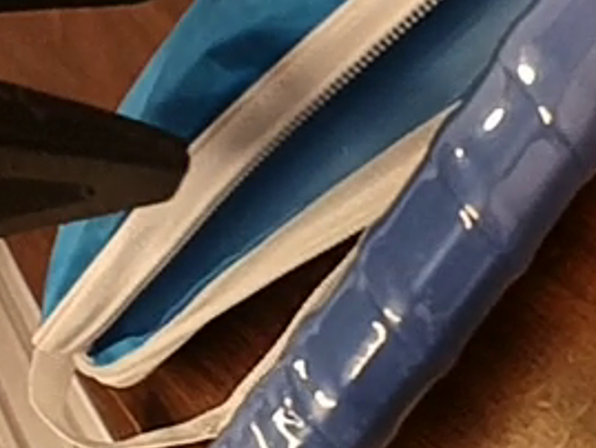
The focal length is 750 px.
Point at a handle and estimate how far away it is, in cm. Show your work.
Position in the image: (530, 136)
Edge pixels: (383, 217), (498, 300)
Span in pixels = √((498 - 383)² + (300 - 217)²) = 142 px
True span ≈ 2.5 cm
Distance = focal length · true span / span in pixels = 750 · 2.5 / 142 = 13.2 cm
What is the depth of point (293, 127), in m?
0.155
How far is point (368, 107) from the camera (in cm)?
15.5
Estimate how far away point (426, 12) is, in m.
0.144
